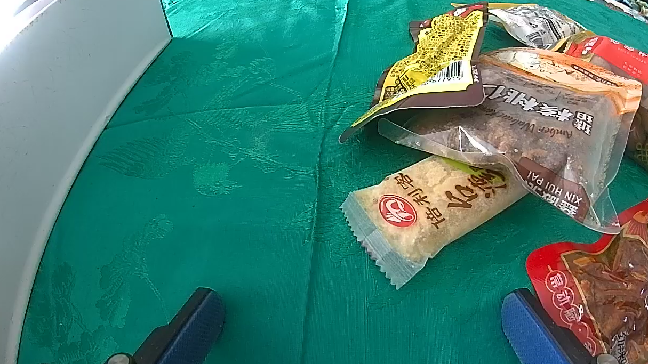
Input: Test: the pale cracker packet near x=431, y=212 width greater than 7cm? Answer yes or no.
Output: no
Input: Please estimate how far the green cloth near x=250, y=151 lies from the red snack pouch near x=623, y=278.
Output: 18.5cm
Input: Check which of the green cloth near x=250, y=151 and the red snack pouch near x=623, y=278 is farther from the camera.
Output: the green cloth
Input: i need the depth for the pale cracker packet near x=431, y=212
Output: 12.0cm
